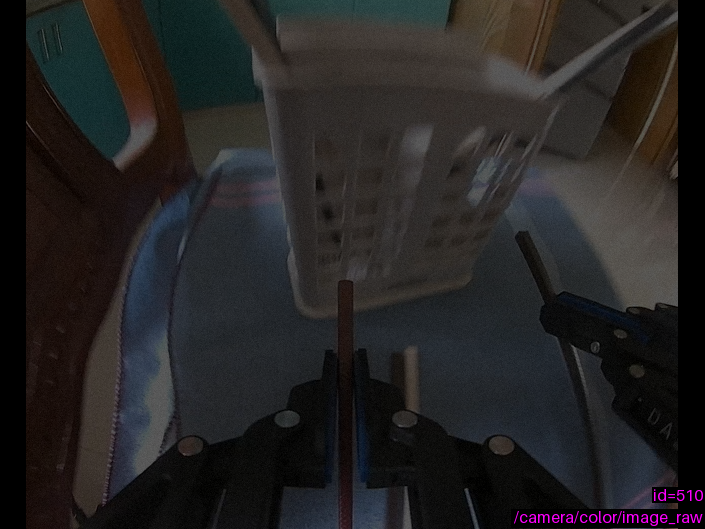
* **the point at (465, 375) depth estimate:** 0.190 m.
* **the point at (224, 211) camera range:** 0.250 m.
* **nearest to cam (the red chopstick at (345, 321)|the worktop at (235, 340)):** The red chopstick.
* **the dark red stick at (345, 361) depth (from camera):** 0.116 m.
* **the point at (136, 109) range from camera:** 0.179 m.
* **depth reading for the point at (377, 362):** 0.193 m.
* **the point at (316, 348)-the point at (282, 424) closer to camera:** The point at (282, 424).
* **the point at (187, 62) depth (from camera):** 1.038 m.
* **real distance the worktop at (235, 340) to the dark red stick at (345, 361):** 0.105 m.
